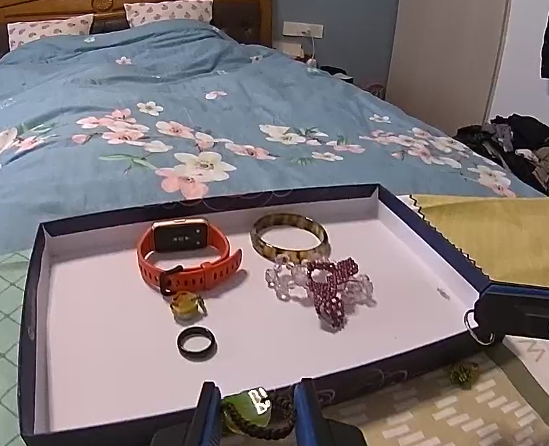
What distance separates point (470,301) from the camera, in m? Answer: 0.285 m
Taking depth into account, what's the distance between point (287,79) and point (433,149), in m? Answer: 0.668 m
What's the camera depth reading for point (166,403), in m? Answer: 0.195 m
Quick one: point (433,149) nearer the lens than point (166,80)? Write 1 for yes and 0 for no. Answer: 1
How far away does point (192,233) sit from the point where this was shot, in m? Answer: 0.306 m
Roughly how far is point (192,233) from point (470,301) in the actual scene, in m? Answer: 0.216 m
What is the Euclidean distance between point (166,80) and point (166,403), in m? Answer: 1.274 m
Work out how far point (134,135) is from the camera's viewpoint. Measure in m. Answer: 0.672 m
